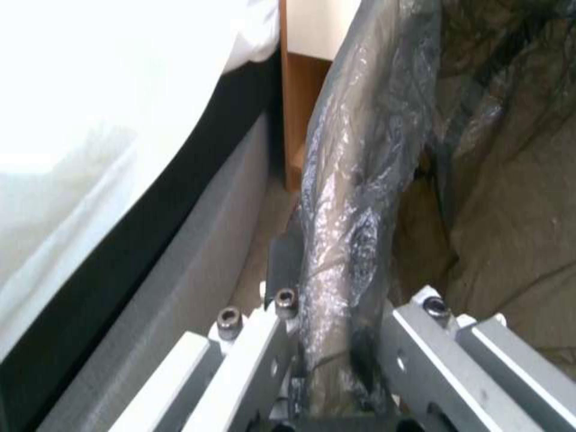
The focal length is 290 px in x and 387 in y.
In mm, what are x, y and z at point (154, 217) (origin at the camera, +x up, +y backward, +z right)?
(1, -406, -182)

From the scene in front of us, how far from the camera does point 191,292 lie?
1.459 ft

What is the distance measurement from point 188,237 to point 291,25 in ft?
1.095

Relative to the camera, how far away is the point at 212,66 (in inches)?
10.16

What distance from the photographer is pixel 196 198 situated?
0.487m

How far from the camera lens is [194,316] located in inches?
18.39

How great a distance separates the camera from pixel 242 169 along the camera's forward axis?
0.559 meters

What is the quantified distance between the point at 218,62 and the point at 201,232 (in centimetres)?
24.7

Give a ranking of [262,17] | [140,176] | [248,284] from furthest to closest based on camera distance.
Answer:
1. [248,284]
2. [262,17]
3. [140,176]

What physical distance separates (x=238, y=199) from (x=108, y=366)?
11.38 inches

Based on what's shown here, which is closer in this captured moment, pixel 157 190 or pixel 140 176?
pixel 140 176

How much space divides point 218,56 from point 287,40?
0.328 m

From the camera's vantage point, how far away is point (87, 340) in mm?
361

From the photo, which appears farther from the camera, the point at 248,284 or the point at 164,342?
the point at 248,284

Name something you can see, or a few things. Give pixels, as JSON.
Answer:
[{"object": "dark bag liner", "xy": [354, 197]}]

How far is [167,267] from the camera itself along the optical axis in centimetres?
43.4

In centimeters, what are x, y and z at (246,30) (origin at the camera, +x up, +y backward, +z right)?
(21.5, -44.8, -6.1)

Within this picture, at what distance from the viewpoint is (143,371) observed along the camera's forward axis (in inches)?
14.69
